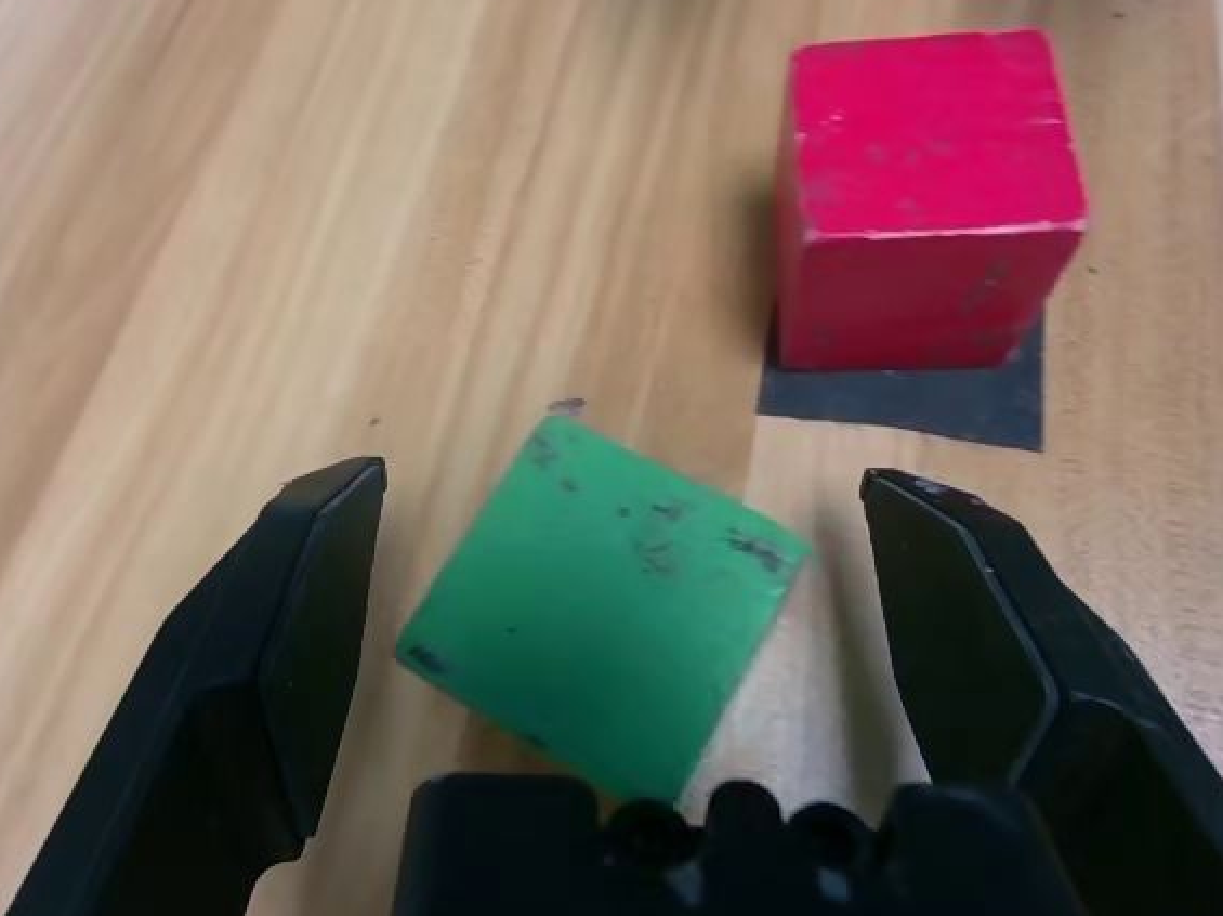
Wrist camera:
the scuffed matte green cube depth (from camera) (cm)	10.7
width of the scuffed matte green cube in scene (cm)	3.9
